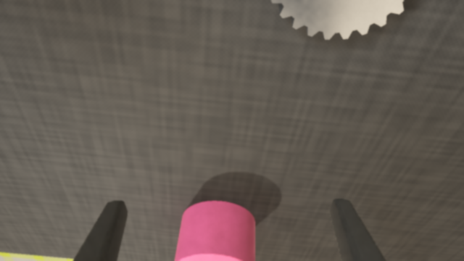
Tell me the sideways distance I'd have to cover to line up with the cylinder near (x=216, y=233). Measure in mm. Use signs: + is right. -> -8
Suppose you drive the end effector forward by 20 mm. Would you still come up short of the cylinder near (x=216, y=233)? -> Yes
Does the extended centerline of the gripper come within 30 mm of the spot at (x=362, y=130)? -> No
What is the distance between the camera and the spot at (x=257, y=67) in mm? -> 146
Checking alignment with the spot at (x=144, y=69): does the arm go left or right? -> left
Distance from the jaw tips to the spot at (x=362, y=130) along the approach axis in mm? -> 55
For alignment with the spot at (x=257, y=67), is a rightward move of the end effector required? -> Yes
How far does the TCP still need to travel forward to reach the level of the spot at (x=144, y=69) in mm? -> 60
